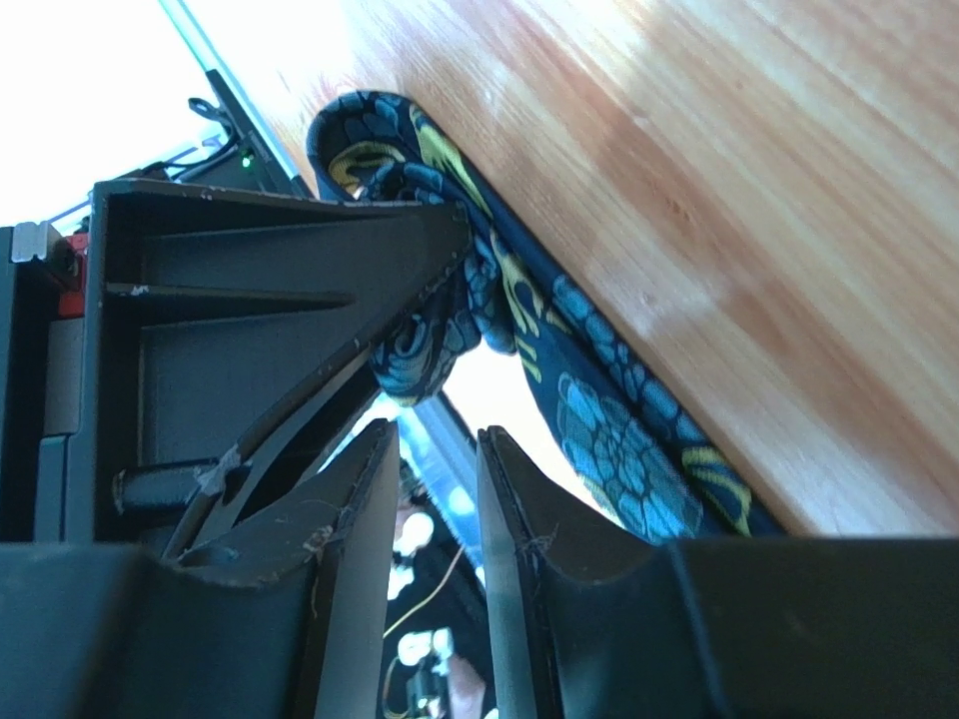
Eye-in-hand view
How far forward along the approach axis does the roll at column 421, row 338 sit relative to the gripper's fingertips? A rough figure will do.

About 2 centimeters.

